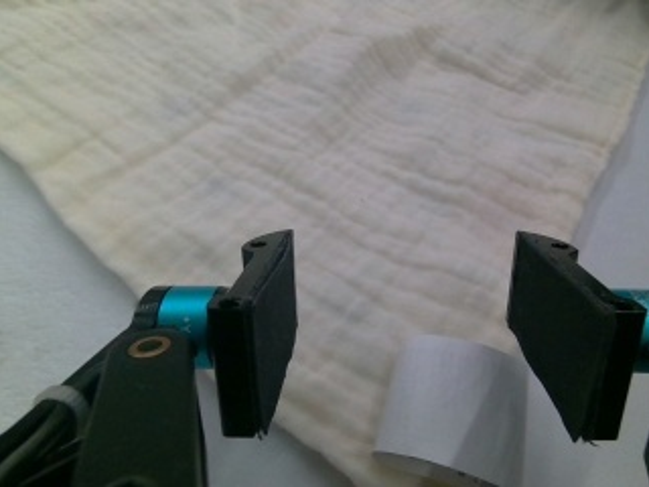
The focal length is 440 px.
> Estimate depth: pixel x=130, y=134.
173 millimeters
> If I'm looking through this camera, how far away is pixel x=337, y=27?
215 millimeters
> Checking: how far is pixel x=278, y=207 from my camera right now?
153 millimeters
